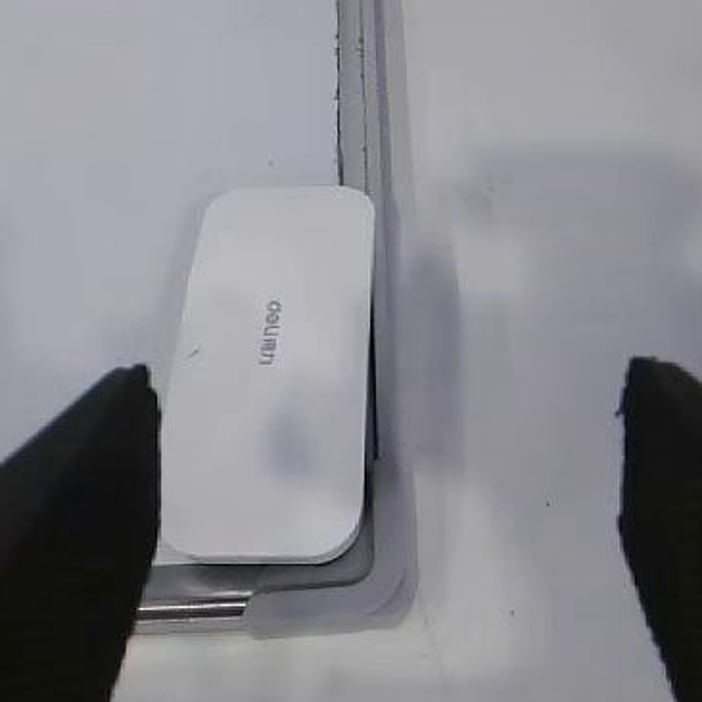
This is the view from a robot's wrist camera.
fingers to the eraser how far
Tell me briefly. Something like 16.4 cm.
